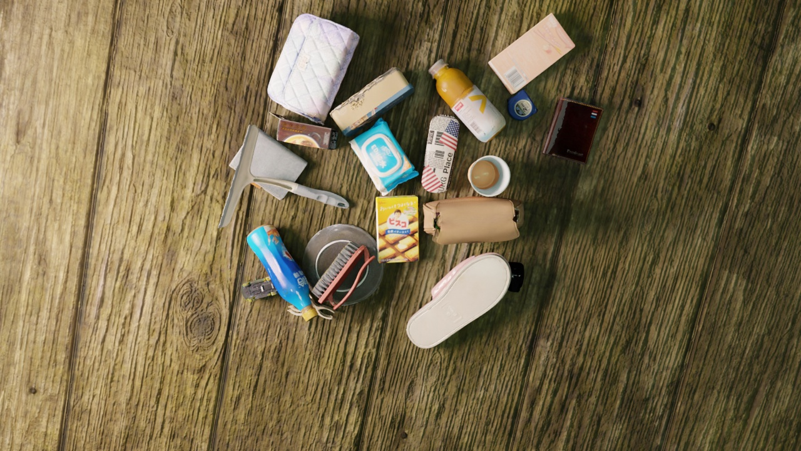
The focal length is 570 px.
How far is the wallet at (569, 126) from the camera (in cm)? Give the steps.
Opposite edges: (581, 102), (563, 158)
Actual size ≈ 12.2 cm
Size in pixels = √((581 − 563)² + (158 − 102)²) = 59 px
Distance = focal length × actual size ÷ size in pixels = 570 × 12.2 ÷ 59 = 117.9 cm
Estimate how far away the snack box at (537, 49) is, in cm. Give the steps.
Opposite edges: (499, 79), (564, 29)
Actual size ≈ 16.6 cm
Size in pixels = √((564 − 499)² + (79 − 29)²) = 82 px
Distance = focal length × actual size ÷ size in pixels = 570 × 16.6 ÷ 82 = 115.4 cm
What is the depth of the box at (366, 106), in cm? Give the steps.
Opposite edges: (338, 126), (405, 77)
Actual size ≈ 16.8 cm
Size in pixels = √((405 − 338)² + (126 − 77)²) = 83 px
Distance = focal length × actual size ÷ size in pixels = 570 × 16.8 ÷ 83 = 115.4 cm
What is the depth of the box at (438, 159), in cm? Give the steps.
Opposite edges: (445, 115), (434, 193)
Actual size ≈ 16.4 cm
Size in pixels = √((445 − 434)² + (193 − 115)²) = 79 px
Distance = focal length × actual size ÷ size in pixels = 570 × 16.4 ÷ 79 = 118.3 cm
